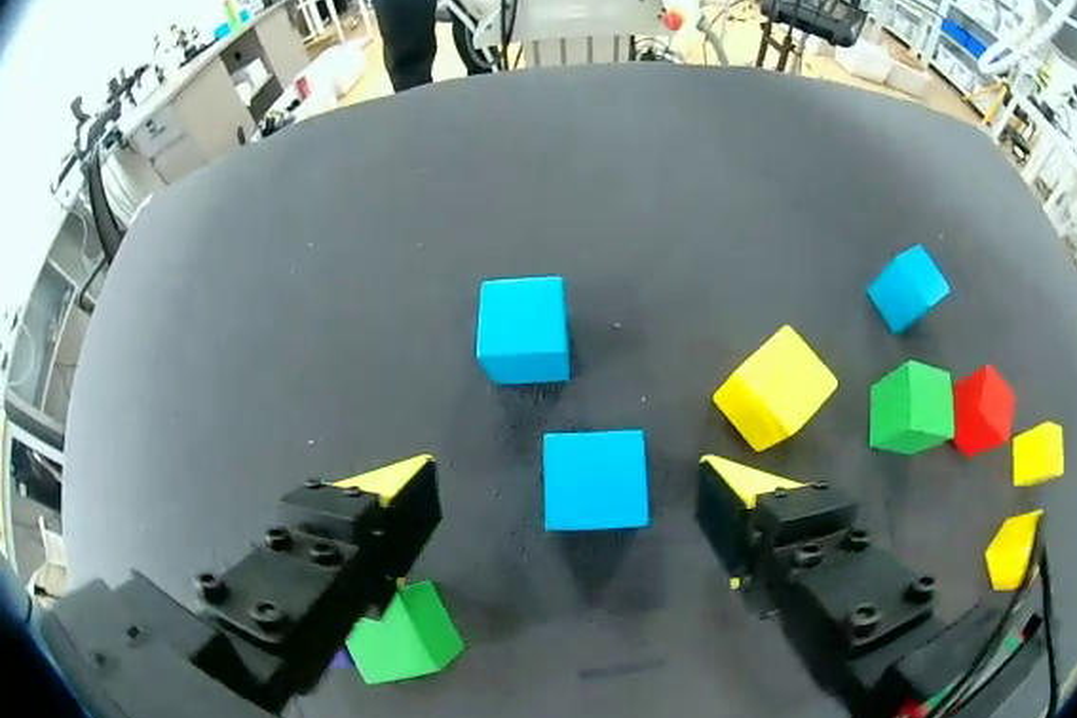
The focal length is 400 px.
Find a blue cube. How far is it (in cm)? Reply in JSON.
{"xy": [593, 479], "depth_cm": 11.3}
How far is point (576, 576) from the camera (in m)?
0.121
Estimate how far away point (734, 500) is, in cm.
8.1
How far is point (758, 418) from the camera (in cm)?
12.7
